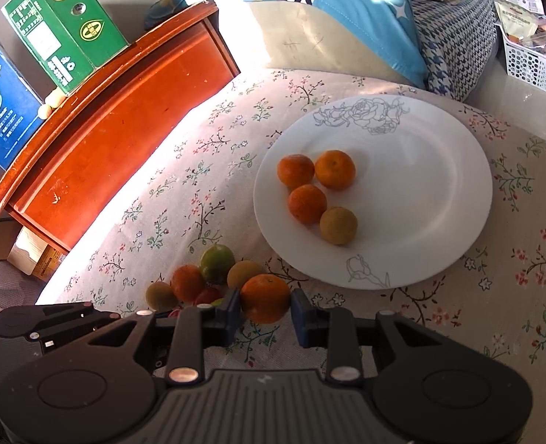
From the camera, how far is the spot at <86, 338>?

Roughly 6.2 cm.

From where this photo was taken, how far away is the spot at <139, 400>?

About 4.3 cm from the camera.

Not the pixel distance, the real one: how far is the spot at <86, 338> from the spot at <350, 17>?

It's about 34.1 cm.

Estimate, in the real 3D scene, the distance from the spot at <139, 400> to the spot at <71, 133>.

About 41.0 cm, straight-line.

